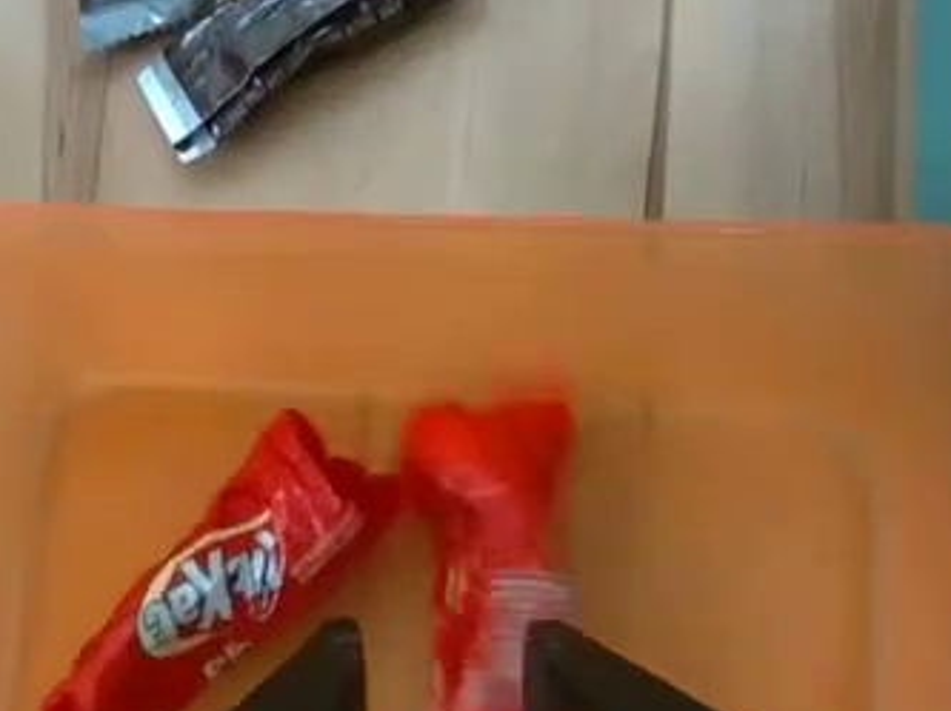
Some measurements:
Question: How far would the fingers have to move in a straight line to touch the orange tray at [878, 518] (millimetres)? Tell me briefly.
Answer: About 101 mm straight-line.

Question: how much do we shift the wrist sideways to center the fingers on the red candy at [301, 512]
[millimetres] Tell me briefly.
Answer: Estimate: 21 mm to the left.

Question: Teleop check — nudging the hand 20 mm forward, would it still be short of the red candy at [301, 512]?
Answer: Yes

